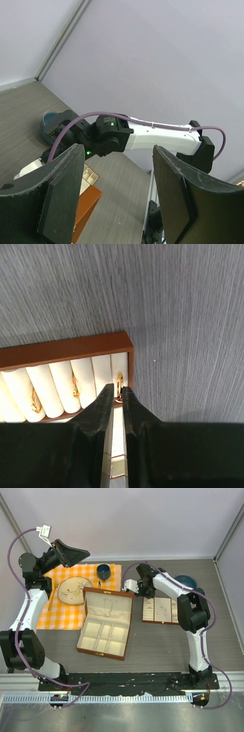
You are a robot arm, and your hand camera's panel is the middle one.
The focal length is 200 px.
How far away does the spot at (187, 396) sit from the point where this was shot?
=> 0.230m
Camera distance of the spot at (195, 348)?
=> 0.186m
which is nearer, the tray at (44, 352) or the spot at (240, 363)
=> the tray at (44, 352)
